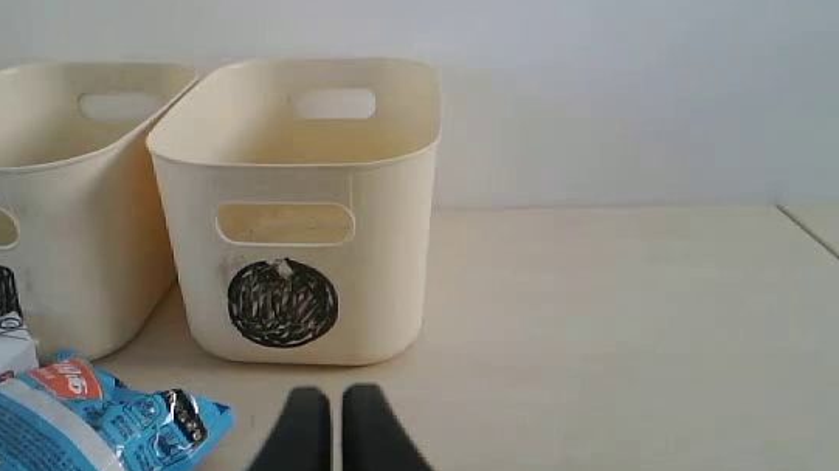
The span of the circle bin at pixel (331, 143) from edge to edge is 16 cm.
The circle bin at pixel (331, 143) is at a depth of 65 cm.
